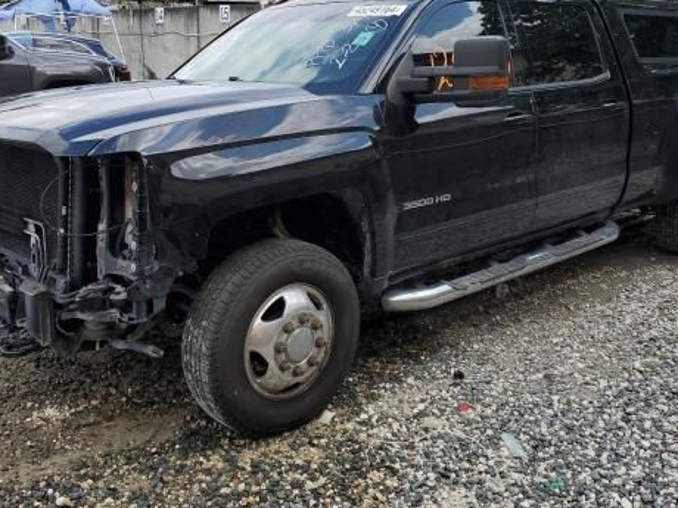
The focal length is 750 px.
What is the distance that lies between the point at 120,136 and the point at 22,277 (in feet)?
2.81

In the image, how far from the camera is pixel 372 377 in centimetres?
374

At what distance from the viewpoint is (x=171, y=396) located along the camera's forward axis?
3533mm

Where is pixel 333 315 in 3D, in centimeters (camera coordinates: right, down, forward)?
(-2, 27, 324)

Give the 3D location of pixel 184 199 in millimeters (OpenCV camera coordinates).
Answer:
(-558, -199, 2722)

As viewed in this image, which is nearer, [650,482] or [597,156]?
[650,482]

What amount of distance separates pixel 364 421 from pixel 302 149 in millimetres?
1218

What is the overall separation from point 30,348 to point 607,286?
12.2 ft

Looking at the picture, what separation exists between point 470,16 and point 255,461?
8.10 ft

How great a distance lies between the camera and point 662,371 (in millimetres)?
3781

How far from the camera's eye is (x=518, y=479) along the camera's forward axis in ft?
9.49

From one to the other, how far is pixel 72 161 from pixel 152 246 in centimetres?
43

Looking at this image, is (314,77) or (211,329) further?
(314,77)

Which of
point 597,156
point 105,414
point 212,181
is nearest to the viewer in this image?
point 212,181

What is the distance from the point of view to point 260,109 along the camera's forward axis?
3.00 metres

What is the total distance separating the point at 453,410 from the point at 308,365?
73cm

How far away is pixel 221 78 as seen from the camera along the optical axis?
155 inches

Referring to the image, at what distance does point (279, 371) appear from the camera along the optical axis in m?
3.08

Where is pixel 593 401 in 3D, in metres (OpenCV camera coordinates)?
(1.18, 0.68, 3.49)

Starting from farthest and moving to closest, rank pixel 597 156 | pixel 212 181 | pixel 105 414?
pixel 597 156, pixel 105 414, pixel 212 181

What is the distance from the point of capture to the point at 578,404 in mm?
3458

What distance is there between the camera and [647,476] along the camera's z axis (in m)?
2.89

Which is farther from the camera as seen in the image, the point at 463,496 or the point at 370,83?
the point at 370,83
